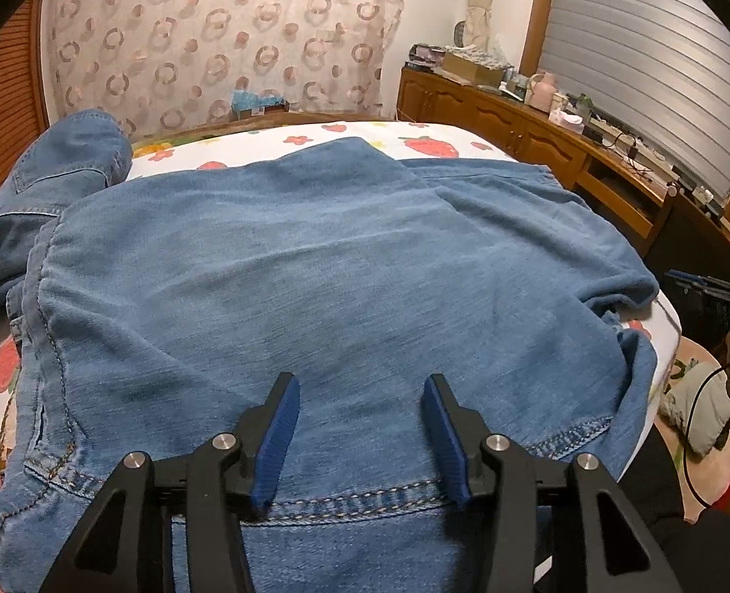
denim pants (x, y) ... (318, 279)
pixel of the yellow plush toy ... Can't see any yellow plush toy.
